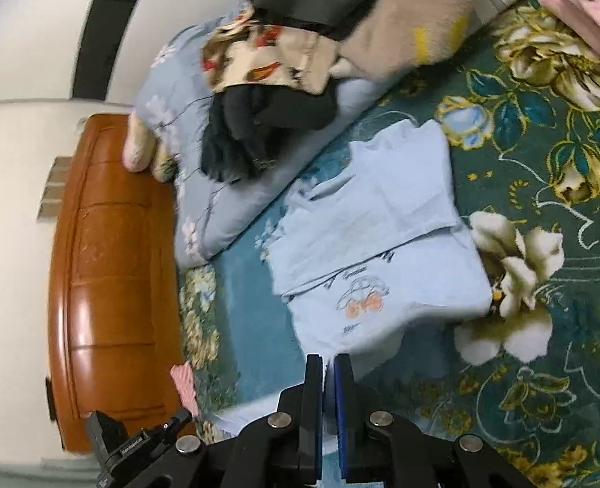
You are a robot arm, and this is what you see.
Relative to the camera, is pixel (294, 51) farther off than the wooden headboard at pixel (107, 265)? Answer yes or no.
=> No.
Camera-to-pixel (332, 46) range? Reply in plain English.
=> Close to 34.3 cm.
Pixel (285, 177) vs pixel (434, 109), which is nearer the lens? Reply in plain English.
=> Pixel (434, 109) is closest.
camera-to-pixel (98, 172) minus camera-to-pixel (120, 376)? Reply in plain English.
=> Pixel (98, 172) is farther by 20.8 cm.
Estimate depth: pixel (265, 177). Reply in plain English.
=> Approximately 54.0 cm.
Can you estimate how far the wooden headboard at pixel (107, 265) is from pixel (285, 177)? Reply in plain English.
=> It comes to 90.8 cm.
